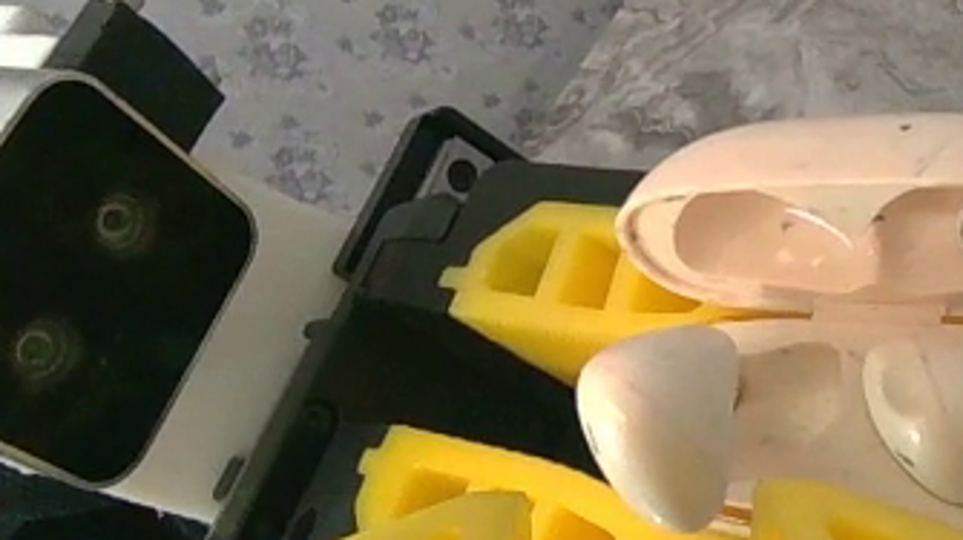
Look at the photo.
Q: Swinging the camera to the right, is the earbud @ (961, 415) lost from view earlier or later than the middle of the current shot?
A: later
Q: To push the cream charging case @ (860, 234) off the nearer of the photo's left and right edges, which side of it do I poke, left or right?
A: left
